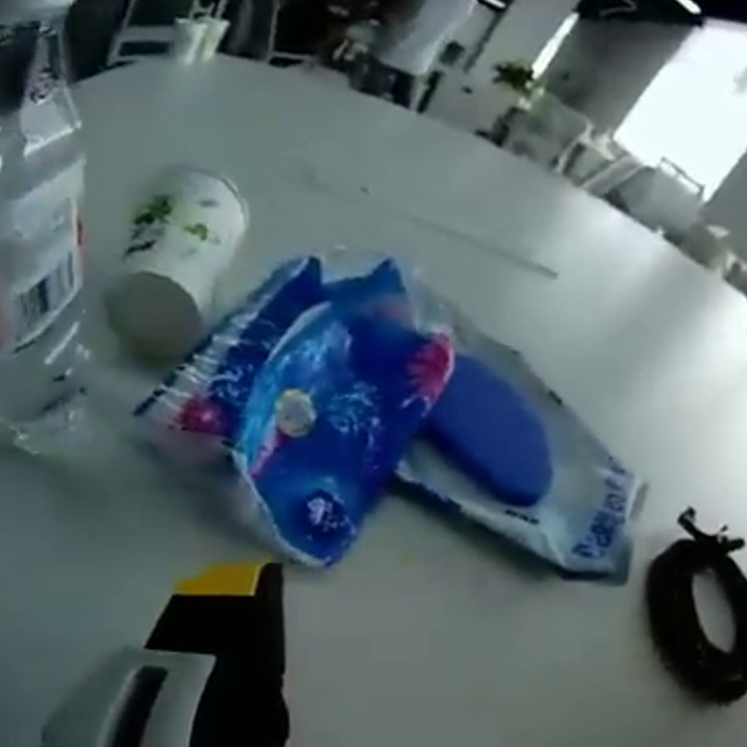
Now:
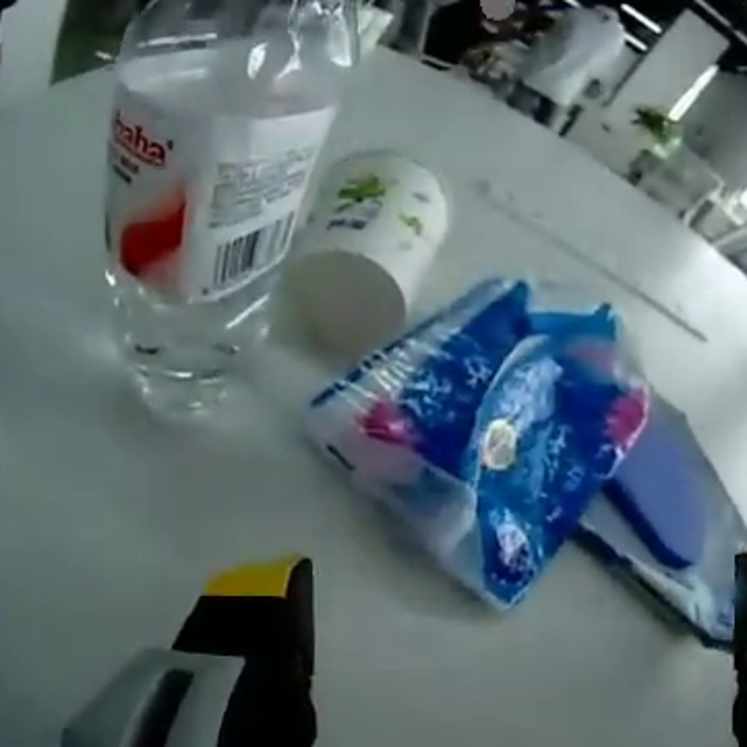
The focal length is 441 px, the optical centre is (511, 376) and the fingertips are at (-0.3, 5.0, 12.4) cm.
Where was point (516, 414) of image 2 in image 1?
[308, 383]
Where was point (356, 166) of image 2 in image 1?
[149, 190]
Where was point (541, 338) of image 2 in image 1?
[325, 306]
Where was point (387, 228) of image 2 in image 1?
[174, 241]
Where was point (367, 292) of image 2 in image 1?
[165, 302]
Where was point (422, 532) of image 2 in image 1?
[233, 509]
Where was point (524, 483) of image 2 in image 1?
[326, 446]
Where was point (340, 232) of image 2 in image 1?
[135, 256]
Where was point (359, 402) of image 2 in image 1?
[174, 402]
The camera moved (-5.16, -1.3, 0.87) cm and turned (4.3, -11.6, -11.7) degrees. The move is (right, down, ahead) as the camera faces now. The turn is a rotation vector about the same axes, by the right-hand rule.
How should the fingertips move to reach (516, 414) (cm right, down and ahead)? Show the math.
In image 1: (308, 383)
Lens distortion: too large to triangulate
Depth ≈ 17.5 cm
Right of the camera = (x − centre x) × depth ÷ focal length = (516 − 511) × 17.5 ÷ 441 = 0.2 cm
Down from the camera = (y − centre y) × depth ÷ focal length = (414 − 376) × 17.5 ÷ 441 = 1.5 cm
Offset = (right, down, depth) − fingertips = (0.2, 1.5, 17.5) − (-0.3, 5.0, 12.4) = (0.5, -3.5, 5.1) cm
Between the fingers? no
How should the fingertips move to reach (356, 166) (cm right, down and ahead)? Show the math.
In image 1: (149, 190)
Lens distortion: too large to triangulate
Depth ≈ 18.0 cm
Right of the camera ≈ -7.2 cm
Down from the camera ≈ -9.8 cm
Offset = (right, down, depth) − fingertips = (-7.2, -9.8, 18.0) − (-0.3, 5.0, 12.4) = (-6.9, -14.8, 5.6) cm
Between the fingers? no
